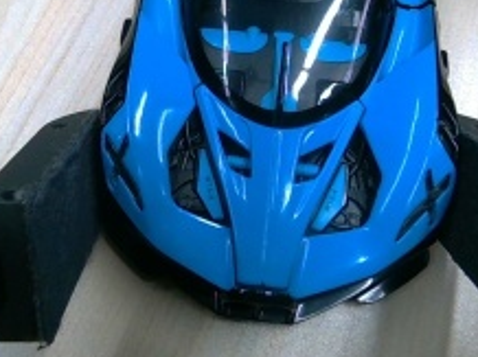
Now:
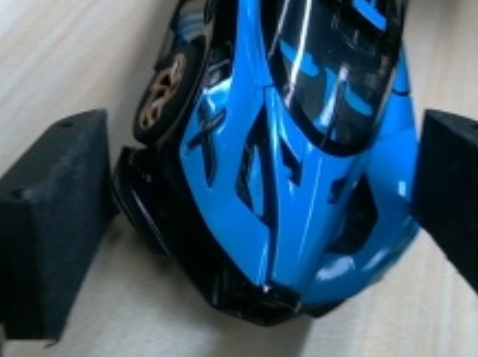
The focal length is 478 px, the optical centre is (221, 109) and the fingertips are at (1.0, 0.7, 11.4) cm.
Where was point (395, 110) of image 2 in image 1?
[409, 28]
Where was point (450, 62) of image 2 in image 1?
out of view
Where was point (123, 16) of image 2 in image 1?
[122, 15]
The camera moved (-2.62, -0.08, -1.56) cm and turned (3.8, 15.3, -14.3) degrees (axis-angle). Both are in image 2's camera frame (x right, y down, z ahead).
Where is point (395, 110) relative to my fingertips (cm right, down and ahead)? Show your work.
Match in image 1: (409, 28)
Lens distortion: small
Without the rotation = (409, 28) rotated by (-3.8, -15.3, 14.3) degrees = (282, 95)
Parallax in x = 282 - 395 = -113 px
Pixels from centre = 282 - 221 = 61 px
Depth = (focal length * move right - pixels from centre * move ahead) / parallax = (478 * (-2.62) - 61 * (-1.56)) / (-113) = (-1252.36 - (-95.16)) / (-113) = -1157.2 / (-113) = 10.2 cm
Right of the camera = (x - centre x) * depth / focal length = (395 - 221) * 10.2 / 478 = 3.7 cm
Down from the camera = (y - centre y) * depth / focal length = (110 - 109) * 10.2 / 478 = 0.0 cm
From the fingertips = (right, down, depth) - fingertips = (3.7, 0.0, 10.2) - (1.0, 0.7, 11.4) = (2.7, -0.7, -1.2) cm
If I closed now, would that point be between the fingertips? maybe
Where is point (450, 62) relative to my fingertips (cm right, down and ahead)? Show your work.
Match in image 1: out of view, so can't triangulate
Depth ~ 17.9 cm
Right of the camera = (x - centre x) * depth / focal length = (450 - 221) * 17.9 / 478 = 8.6 cm
Down from the camera = (y - centre y) * depth / focal length = (62 - 109) * 17.9 / 478 = -1.8 cm
From the fingertips = (right, down, depth) - fingertips = (8.6, -1.8, 17.9) - (1.0, 0.7, 11.4) = (7.6, -2.5, 6.5) cm
If I closed now, would that point be between the fingertips? no
